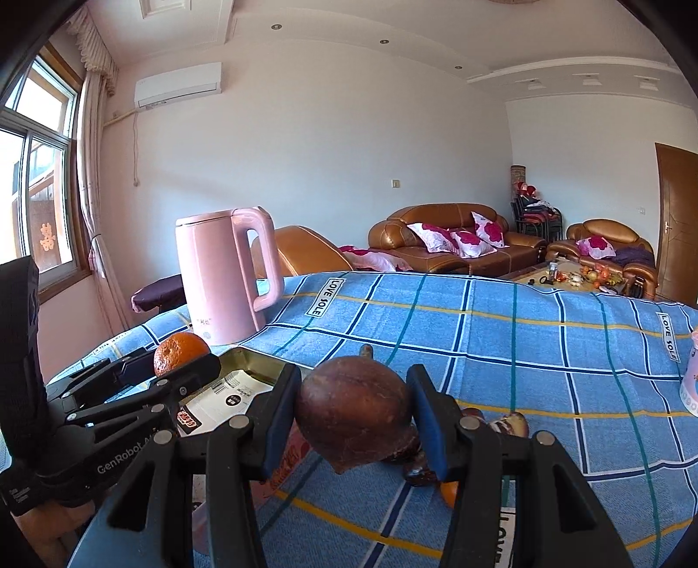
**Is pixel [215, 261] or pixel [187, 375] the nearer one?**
pixel [187, 375]

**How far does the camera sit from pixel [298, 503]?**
15.9 cm

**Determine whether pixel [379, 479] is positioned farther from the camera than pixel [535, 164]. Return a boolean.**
false

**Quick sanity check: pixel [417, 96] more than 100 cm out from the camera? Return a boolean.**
true

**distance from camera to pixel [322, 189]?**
234.8 cm

